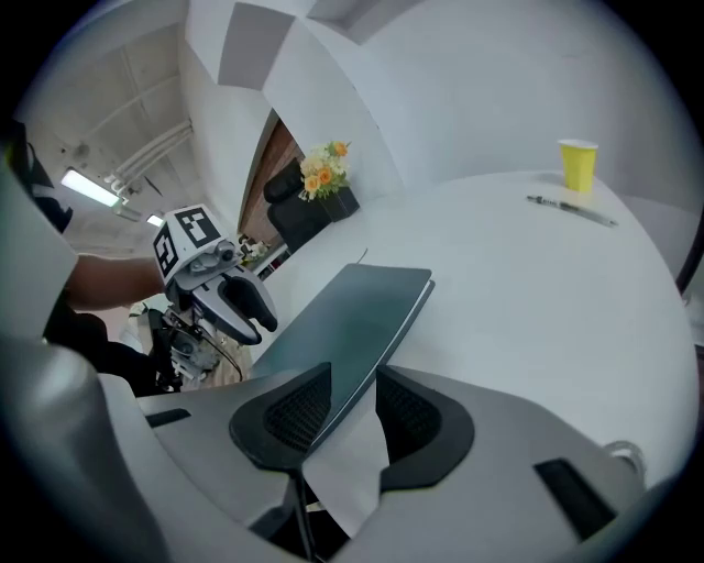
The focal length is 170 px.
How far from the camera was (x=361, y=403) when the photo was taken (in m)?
0.108

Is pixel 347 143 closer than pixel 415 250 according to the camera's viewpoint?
No

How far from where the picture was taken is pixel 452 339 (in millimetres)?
111

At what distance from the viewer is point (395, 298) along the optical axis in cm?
15.8

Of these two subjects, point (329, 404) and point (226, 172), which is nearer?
point (329, 404)

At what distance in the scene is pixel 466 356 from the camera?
3.81 inches

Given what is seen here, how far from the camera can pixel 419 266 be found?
19.2cm

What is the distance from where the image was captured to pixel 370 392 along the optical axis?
0.367 feet

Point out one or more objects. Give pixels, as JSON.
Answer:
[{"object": "yellow cup", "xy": [576, 165]}]

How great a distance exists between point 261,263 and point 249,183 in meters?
1.010

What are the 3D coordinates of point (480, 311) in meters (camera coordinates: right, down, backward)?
(0.099, 0.021, -0.113)

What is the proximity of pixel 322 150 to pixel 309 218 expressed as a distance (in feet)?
1.984

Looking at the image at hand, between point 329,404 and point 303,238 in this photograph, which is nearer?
point 329,404

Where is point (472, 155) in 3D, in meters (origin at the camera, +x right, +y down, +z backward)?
(0.293, -0.324, -0.301)

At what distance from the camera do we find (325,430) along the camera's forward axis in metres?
0.097

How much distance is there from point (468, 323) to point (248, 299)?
0.276 m

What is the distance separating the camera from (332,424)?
99 millimetres

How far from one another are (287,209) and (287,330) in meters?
0.970
